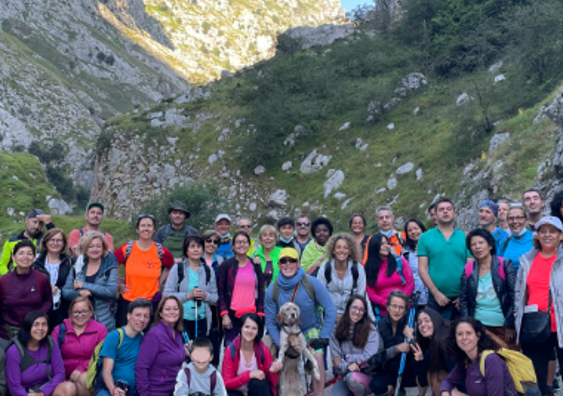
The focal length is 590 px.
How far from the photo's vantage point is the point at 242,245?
6220mm

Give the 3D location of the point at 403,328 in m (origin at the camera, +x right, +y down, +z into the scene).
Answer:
(1.19, 1.26, 5.84)

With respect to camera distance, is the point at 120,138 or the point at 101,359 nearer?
the point at 101,359

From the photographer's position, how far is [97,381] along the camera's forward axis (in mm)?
5371

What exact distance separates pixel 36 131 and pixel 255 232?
140 feet

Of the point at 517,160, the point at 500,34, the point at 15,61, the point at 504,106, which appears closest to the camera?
the point at 517,160

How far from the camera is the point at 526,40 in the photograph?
21.5 meters

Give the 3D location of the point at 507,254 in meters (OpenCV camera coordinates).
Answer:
(2.19, 0.54, 5.77)

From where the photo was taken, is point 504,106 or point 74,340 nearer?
point 74,340

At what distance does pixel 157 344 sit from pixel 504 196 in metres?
10.3

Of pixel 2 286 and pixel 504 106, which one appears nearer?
pixel 2 286

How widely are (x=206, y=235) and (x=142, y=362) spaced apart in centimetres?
159

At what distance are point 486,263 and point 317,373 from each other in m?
1.89

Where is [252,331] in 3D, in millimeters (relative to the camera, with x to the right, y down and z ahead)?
(-267, 1223, 5502)

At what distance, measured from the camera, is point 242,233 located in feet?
20.7

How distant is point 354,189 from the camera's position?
20336 millimetres

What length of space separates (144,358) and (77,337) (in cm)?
72

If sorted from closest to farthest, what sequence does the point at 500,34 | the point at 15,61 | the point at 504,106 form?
the point at 504,106 → the point at 500,34 → the point at 15,61

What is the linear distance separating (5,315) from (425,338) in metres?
3.99

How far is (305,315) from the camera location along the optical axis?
5.83 m

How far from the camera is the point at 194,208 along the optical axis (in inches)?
820

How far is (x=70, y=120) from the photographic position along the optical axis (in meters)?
61.8

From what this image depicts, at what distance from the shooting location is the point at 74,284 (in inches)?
231
